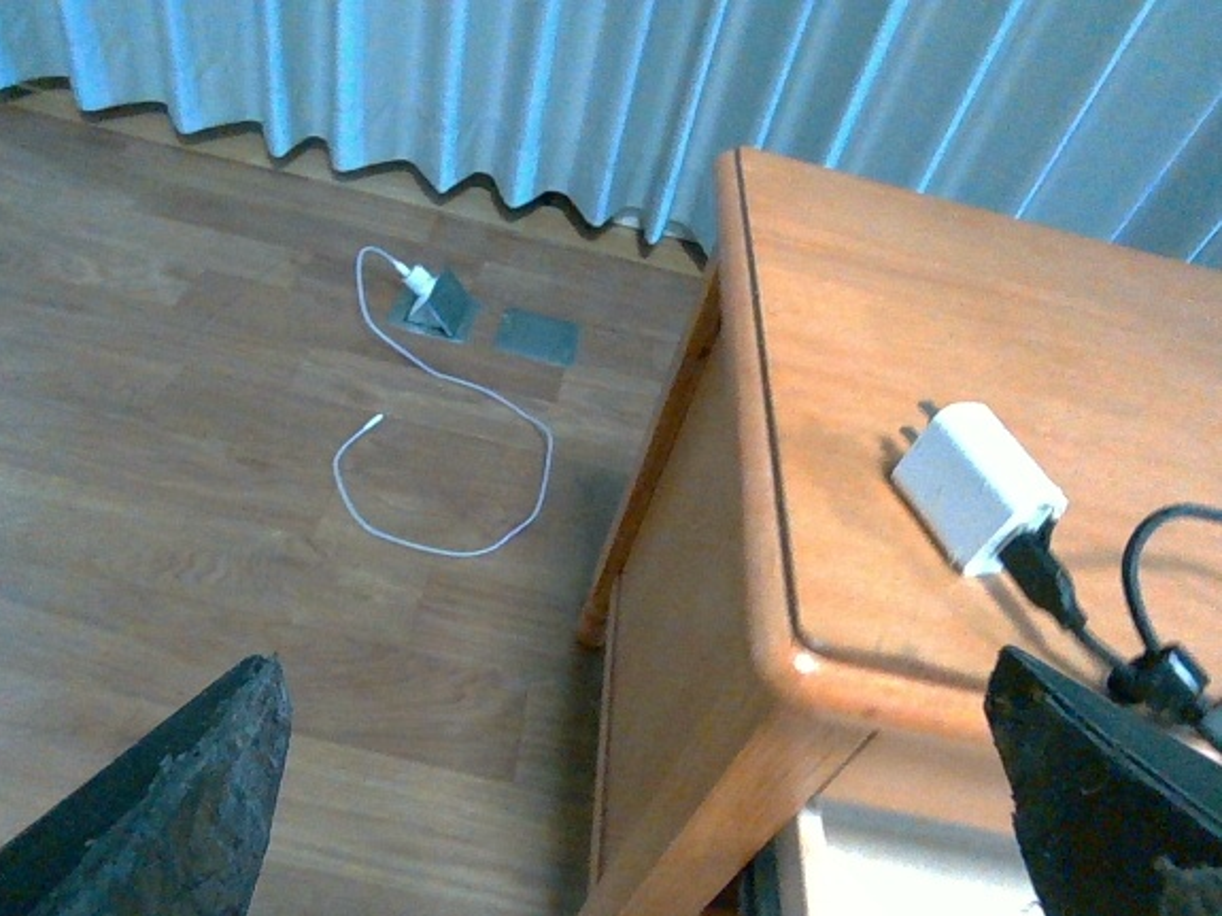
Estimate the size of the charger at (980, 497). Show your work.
Real span: about 4.7 cm
Edge pixels: (924, 431), (1014, 536)
Span in the image = sqrt((1014 - 924)^2 + (536 - 431)^2) = 138 px
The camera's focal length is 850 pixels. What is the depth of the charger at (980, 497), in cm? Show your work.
Depth = focal length * real span / span in the image = 850 * 4.7 / 138 = 28.9 cm
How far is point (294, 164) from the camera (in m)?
1.459
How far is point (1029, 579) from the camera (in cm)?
26.6
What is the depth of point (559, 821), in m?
0.742
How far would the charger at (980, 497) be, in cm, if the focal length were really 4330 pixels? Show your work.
Depth = focal length * real span / span in the image = 4330 * 4.7 / 138 = 147.5 cm
